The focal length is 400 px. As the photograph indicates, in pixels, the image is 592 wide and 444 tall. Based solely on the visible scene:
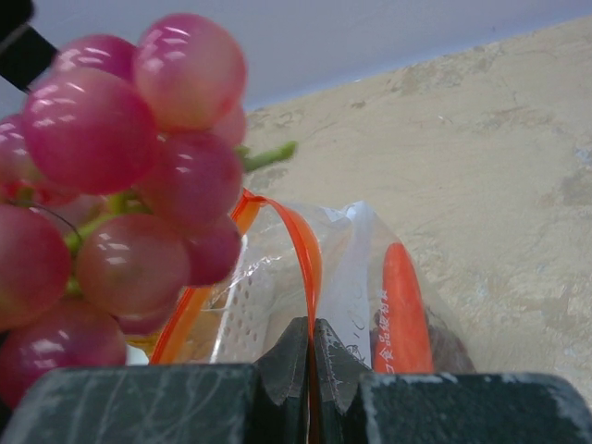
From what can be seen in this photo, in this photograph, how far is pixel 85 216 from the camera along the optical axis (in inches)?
3.06

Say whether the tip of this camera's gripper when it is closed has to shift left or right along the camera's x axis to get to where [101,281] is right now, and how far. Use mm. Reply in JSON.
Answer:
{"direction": "left", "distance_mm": 41}

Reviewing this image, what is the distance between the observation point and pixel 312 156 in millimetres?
573

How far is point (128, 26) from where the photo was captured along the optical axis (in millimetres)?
672

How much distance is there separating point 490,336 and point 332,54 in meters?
0.497

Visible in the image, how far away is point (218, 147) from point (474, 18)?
62.1 cm

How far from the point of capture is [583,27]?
0.505 meters

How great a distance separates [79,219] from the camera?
0.078 metres

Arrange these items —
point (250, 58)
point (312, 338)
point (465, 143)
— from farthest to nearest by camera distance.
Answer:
point (250, 58) → point (465, 143) → point (312, 338)

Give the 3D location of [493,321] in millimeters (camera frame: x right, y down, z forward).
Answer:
(168, 84, 330)

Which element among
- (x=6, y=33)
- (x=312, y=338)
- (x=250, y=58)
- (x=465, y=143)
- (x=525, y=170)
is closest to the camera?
(x=312, y=338)

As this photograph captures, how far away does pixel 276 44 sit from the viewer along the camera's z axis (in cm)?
64.9

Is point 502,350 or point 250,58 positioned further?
point 250,58

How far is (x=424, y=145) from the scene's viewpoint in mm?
493

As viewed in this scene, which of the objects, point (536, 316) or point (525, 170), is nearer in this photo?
point (536, 316)

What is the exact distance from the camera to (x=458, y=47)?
590 millimetres

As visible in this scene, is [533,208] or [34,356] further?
[533,208]

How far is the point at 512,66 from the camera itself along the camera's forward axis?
20.27 inches

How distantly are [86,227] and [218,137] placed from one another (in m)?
0.030

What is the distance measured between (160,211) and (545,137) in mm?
465

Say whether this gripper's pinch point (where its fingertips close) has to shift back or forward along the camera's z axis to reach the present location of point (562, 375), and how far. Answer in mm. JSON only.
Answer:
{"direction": "forward", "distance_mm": 139}

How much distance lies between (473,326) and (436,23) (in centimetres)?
45.5

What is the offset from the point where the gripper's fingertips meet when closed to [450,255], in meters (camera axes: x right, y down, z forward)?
(0.146, -0.005, 0.239)

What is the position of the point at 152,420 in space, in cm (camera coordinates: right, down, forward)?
(-1.1, 1.5, 3.1)

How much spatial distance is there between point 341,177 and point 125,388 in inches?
19.59

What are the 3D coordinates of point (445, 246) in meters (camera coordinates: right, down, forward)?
(0.149, 0.025, 0.393)

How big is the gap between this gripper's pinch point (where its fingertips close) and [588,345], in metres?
0.266
